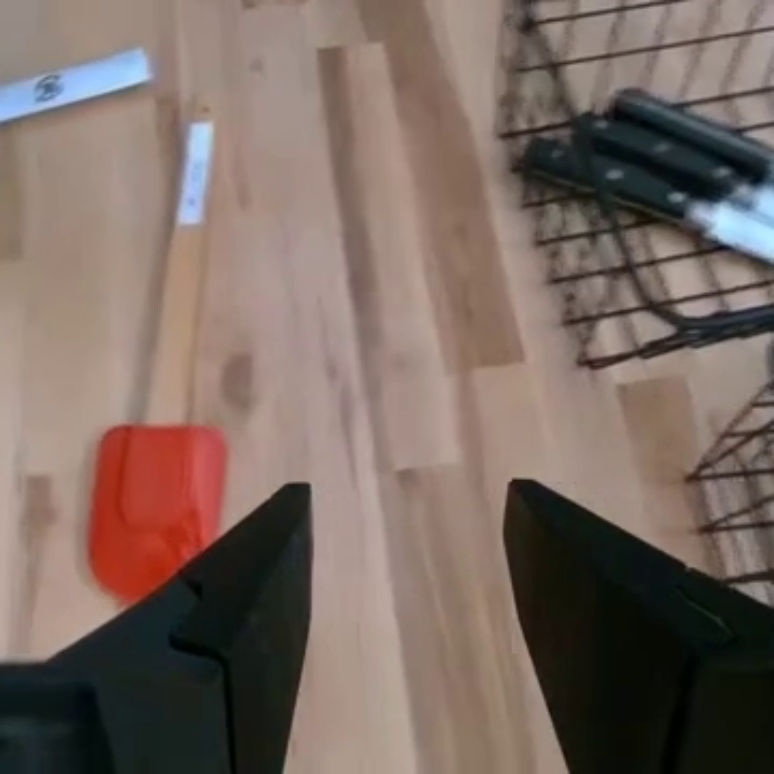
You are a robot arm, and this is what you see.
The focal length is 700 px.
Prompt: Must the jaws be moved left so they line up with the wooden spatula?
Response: yes

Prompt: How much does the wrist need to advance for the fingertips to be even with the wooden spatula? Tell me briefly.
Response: Looks like 21.1cm.

